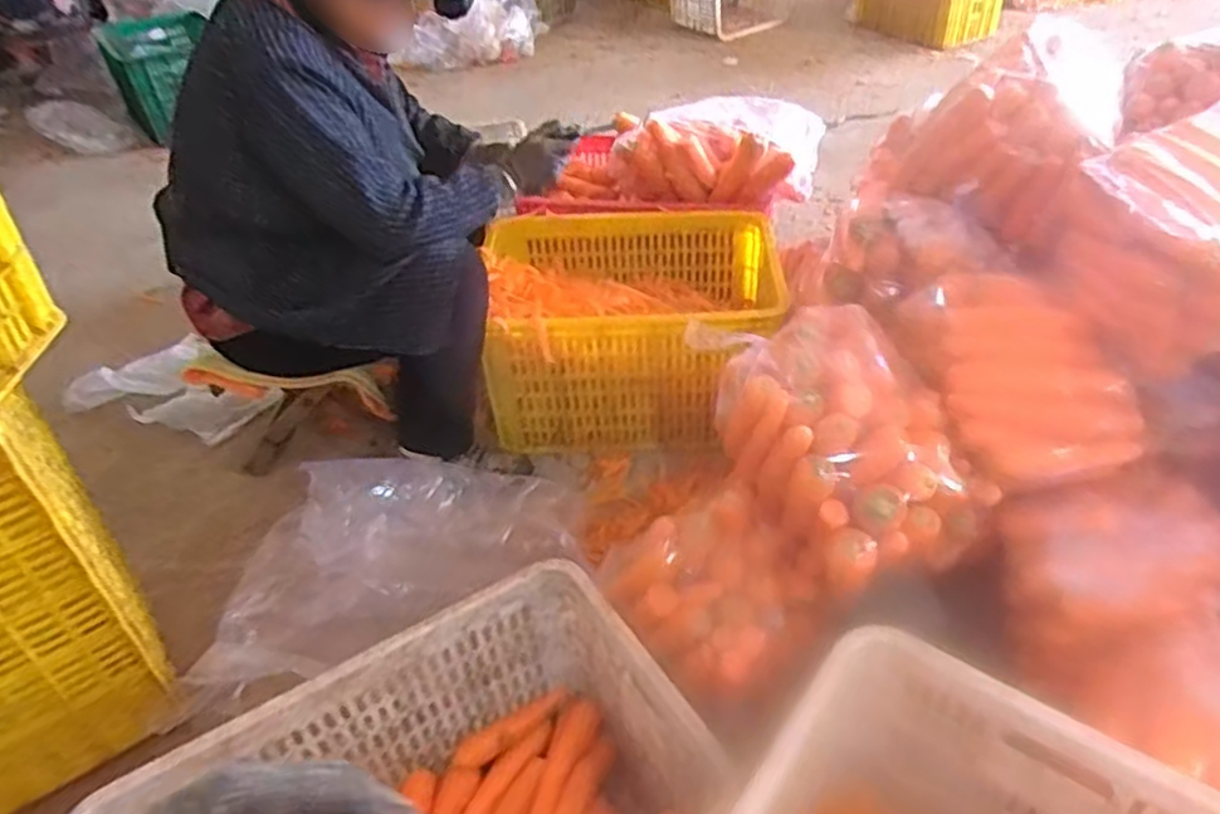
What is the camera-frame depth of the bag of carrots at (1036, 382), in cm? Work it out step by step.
Opposite edges: (961, 274), (1086, 479)
True span across the view ~ 29.4 cm
Span in the image = sqrt((1086 - 961)**2 + (479 - 274)**2) = 240 px
Focal length ~ 820 px
Distance from the camera = focal length * true span / span in the image = 820 * 29.4 / 240 = 100.5 cm
